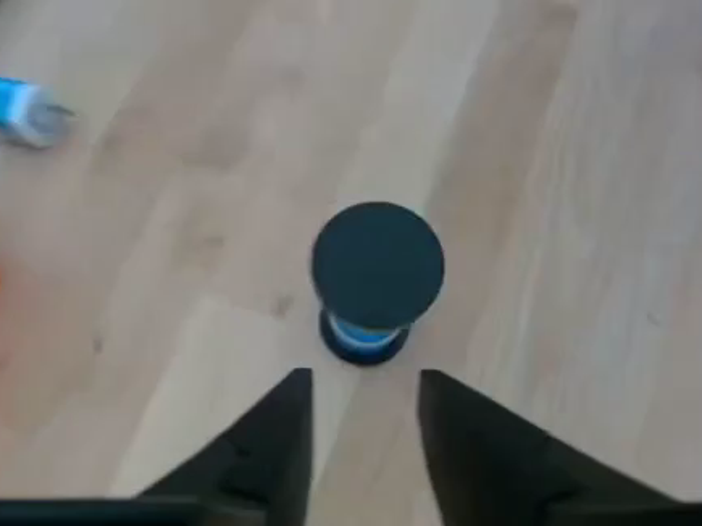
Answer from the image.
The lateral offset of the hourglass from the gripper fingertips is 1.1 cm right.
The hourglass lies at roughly 17.4 cm from the camera.
